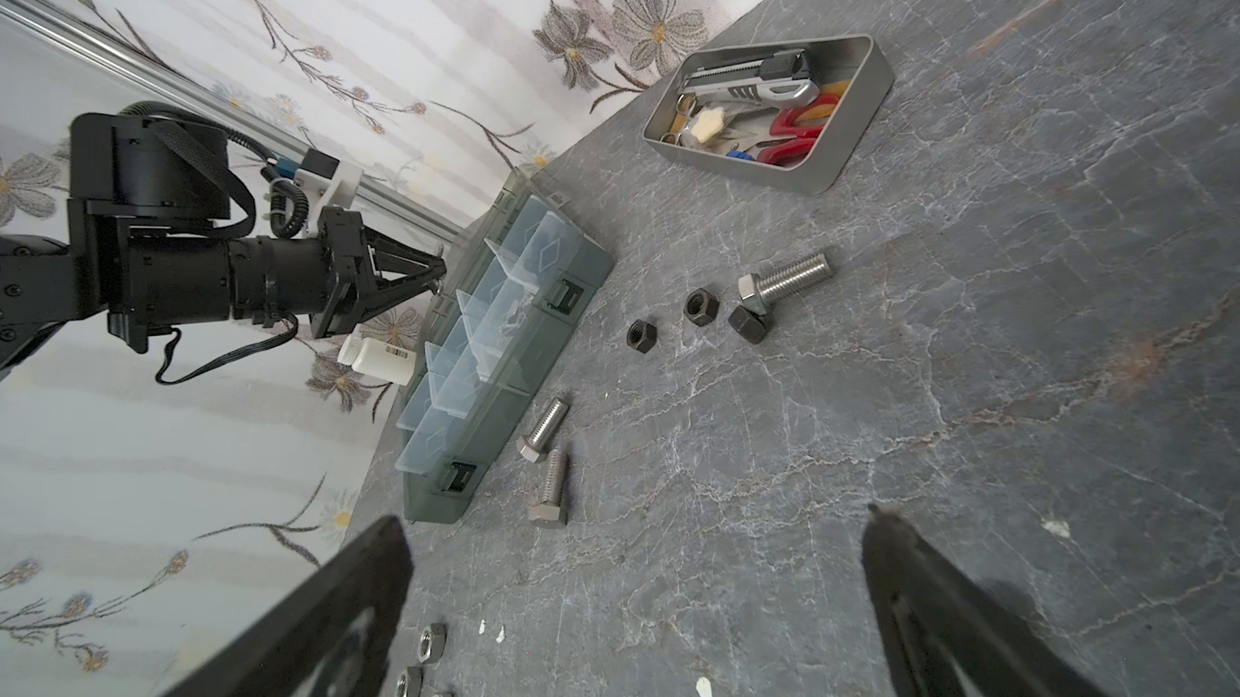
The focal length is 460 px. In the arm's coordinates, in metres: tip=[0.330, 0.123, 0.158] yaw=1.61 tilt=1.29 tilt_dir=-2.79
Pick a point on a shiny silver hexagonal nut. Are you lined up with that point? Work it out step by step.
Shiny silver hexagonal nut: pixel (433, 634)
Spot straight below the gripper: (919, 604)
Error right in the picture ≈ -0.384 m
Error up in the picture ≈ 0.011 m (measured in the arm's xy plane; from this camera angle, the point appears below the landing spot)
Picture right, in the arm's axes = (cos(yaw), sin(yaw)) = (cos(1.61), sin(1.61)) = (-0.039, 0.999)
Picture up, in the arm's axes = (-sin(yaw), cos(yaw)) = (-0.999, -0.039)
Move = error right * picture right + error up * picture up = -0.384 * (-0.039, 0.999) + 0.011 * (-0.999, -0.039) = (0.004, -0.384) m
New position = tip + move = (0.330, 0.123) + (0.004, -0.384) = (0.334, -0.261) m
Distance to move = sqrt(0.004^2 + (-0.384)^2) = 0.384 m
Lined up (within 0.02 m)? 0.384 >= 0.02, so no
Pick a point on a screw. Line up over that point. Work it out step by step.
Screw: pixel (765, 291)
Spot straight below the gripper: (919, 604)
Error right in the picture ≈ -0.021 m
Error up in the picture ≈ 0.141 m
Picture right, in the arm's axes = (cos(yaw), sin(yaw)) = (cos(1.61), sin(1.61)) = (-0.039, 0.999)
Picture up, in the arm's axes = (-sin(yaw), cos(yaw)) = (-0.999, -0.039)
Move = error right * picture right + error up * picture up = -0.021 * (-0.039, 0.999) + 0.141 * (-0.999, -0.039) = (-0.140, -0.026) m
New position = tip + move = (0.330, 0.123) + (-0.140, -0.026) = (0.190, 0.097) m
Distance to move = sqrt((-0.140)^2 + (-0.026)^2) = 0.142 m
Lined up to begin with (within 0.02 m)? 0.142 >= 0.02, so no
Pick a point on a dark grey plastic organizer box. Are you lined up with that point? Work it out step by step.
Dark grey plastic organizer box: pixel (506, 311)
Spot straight below the gripper: (919, 604)
Error right in the picture ≈ -0.277 m
Error up in the picture ≈ 0.248 m
Picture right, in the arm's axes = (cos(yaw), sin(yaw)) = (cos(1.61), sin(1.61)) = (-0.039, 0.999)
Picture up, in the arm's axes = (-sin(yaw), cos(yaw)) = (-0.999, -0.039)
Move = error right * picture right + error up * picture up = -0.277 * (-0.039, 0.999) + 0.248 * (-0.999, -0.039) = (-0.237, -0.286) m
New position = tip + move = (0.330, 0.123) + (-0.237, -0.286) = (0.093, -0.163) m
Distance to move = sqrt((-0.237)^2 + (-0.286)^2) = 0.371 m
Lined up (within 0.02 m)? 0.371 >= 0.02, so no
